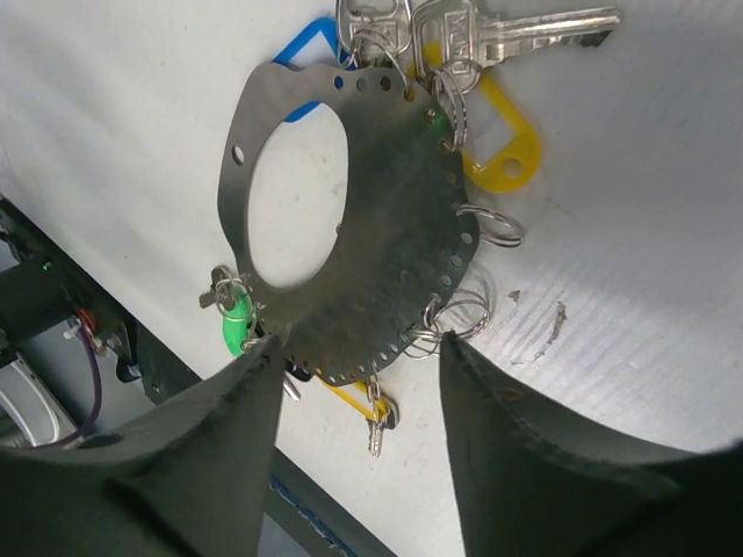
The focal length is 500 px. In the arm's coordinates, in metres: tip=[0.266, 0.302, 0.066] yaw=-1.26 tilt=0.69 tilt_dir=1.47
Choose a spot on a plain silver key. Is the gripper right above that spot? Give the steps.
Plain silver key: pixel (482, 40)
Spot straight below the gripper: (436, 274)
Error right in the picture: about 0.005 m
Error up in the picture: about 0.076 m
Picture right, in the arm's axes = (cos(yaw), sin(yaw)) = (cos(-1.26), sin(-1.26)) = (0.306, -0.952)
Picture up, in the arm's axes = (-sin(yaw), cos(yaw)) = (0.952, 0.306)
Move = error right * picture right + error up * picture up = 0.005 * (0.306, -0.952) + 0.076 * (0.952, 0.306) = (0.074, 0.018) m
Goal = tip + move = (0.266, 0.302) + (0.074, 0.018) = (0.340, 0.320) m
Length of the move = sqrt(0.074^2 + 0.018^2) = 0.076 m
Lined up (within 0.02 m)? 0.076 >= 0.02, so no
